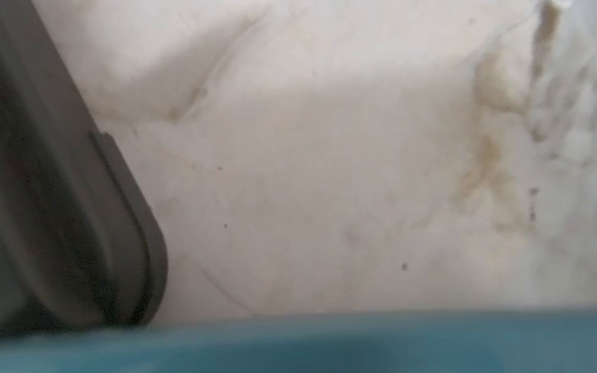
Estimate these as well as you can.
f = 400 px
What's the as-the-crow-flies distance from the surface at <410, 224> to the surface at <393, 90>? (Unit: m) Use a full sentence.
Measured point to point, the surface at <410, 224> and the surface at <393, 90> are 0.029 m apart.

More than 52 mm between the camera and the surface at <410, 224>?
yes

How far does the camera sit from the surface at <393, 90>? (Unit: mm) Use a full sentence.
Relative to the camera, the surface at <393, 90> sits at a depth of 103 mm.

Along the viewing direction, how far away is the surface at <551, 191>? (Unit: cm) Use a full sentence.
In camera coordinates, the surface at <551, 191> has a depth of 10.2 cm.

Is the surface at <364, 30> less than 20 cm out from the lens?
yes

